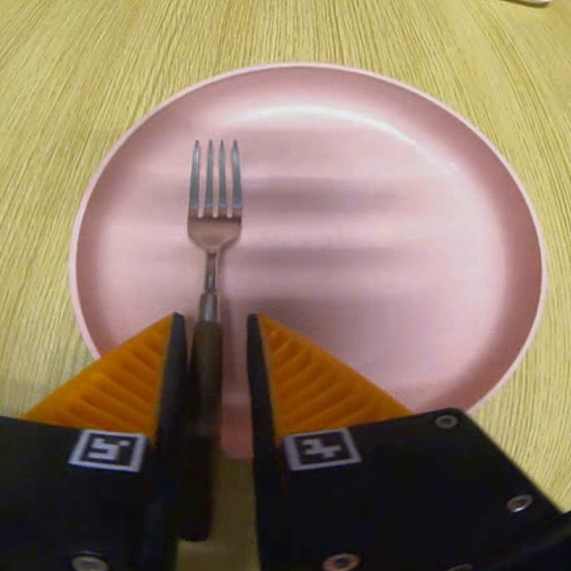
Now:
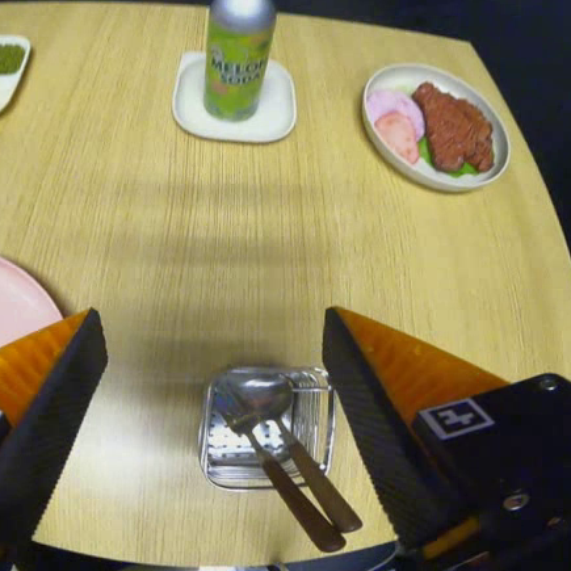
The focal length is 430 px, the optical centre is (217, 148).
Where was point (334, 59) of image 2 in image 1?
out of view
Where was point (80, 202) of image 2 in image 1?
[398, 34]
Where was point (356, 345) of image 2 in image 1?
on the gripper
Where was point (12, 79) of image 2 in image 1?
out of view
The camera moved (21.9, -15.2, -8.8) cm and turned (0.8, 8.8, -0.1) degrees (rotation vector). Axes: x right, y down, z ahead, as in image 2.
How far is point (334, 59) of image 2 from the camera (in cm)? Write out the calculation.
Match in image 1: out of view, so can't triangulate
Depth by eye ≈ 56.3 cm
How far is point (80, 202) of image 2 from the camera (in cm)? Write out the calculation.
Match in image 1: (398, 34)
Lens distortion: too large to triangulate
Depth by eye ≈ 39.5 cm
